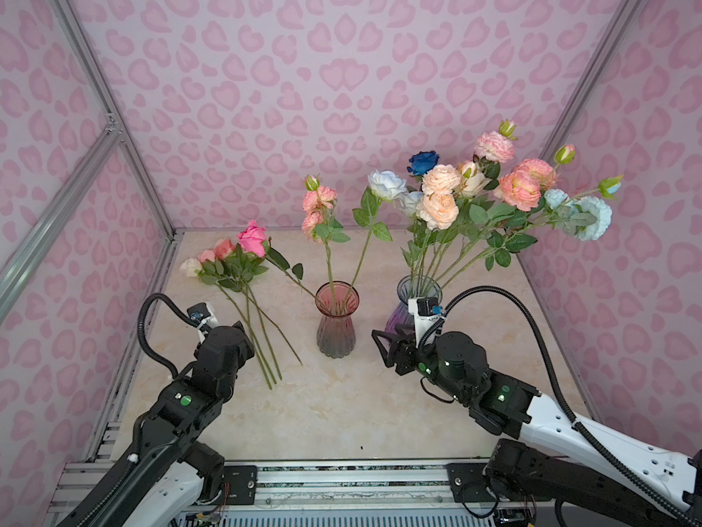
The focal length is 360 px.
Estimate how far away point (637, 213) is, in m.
0.776
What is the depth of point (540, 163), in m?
0.651
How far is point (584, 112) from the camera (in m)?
0.918
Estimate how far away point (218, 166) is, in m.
1.081
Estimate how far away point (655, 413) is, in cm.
74.3
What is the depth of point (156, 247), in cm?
121.4
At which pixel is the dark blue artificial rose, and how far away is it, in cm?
(420, 163), 76.1 cm
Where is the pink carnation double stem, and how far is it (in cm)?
(490, 148), 67.6 cm
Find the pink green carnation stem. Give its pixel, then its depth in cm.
(525, 188), 60.5 cm
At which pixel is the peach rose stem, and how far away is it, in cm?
(438, 210), 66.6 cm
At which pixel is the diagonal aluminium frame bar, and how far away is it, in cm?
(106, 142), 88.6 cm
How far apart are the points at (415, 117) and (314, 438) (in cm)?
85.5
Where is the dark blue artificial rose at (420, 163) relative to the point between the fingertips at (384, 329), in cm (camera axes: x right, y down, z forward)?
7.9, -35.1, 1.3
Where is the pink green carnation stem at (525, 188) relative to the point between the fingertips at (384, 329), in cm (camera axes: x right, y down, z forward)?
21.4, -26.8, -14.3
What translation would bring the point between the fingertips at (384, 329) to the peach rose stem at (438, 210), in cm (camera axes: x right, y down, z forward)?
8.6, -23.9, -8.2
